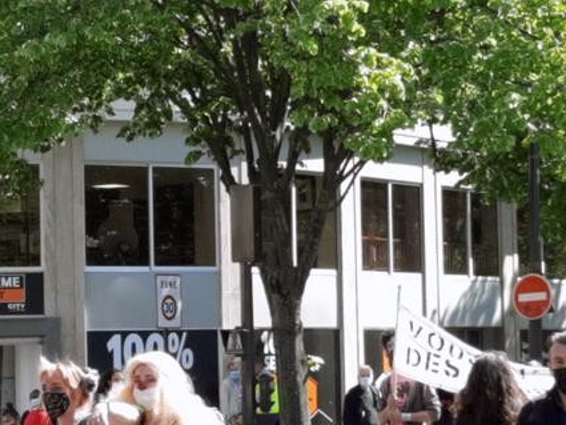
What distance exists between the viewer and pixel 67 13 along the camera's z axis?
22.7m

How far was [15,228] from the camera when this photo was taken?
3526cm

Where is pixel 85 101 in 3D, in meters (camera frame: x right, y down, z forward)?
(-2.87, -1.61, 28.24)

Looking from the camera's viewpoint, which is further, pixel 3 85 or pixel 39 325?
pixel 39 325

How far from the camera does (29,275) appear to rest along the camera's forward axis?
3503 cm

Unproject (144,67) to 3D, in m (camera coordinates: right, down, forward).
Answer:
(-1.80, -1.88, 25.10)

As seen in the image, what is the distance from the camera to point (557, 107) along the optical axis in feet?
77.0

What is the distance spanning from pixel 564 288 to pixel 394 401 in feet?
97.1

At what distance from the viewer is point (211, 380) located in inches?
1408

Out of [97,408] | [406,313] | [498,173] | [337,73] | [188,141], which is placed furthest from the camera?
[498,173]

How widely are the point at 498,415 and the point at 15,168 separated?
16.2 meters

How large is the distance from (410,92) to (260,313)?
15974 millimetres

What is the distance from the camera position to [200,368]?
35669 millimetres

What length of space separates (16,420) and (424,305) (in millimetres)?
13850

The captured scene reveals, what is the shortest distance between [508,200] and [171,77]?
38.6 ft

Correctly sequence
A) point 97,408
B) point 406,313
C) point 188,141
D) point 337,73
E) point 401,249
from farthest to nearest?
point 401,249
point 188,141
point 337,73
point 406,313
point 97,408

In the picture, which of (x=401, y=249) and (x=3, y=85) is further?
(x=401, y=249)

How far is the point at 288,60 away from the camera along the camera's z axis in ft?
72.7

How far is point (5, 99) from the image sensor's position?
79.3 ft

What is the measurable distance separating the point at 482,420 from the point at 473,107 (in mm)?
12947

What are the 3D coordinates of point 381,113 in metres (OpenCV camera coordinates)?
(1.15, -1.15, 22.60)

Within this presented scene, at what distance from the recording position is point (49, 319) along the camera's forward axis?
1373 inches

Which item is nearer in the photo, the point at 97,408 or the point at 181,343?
the point at 97,408
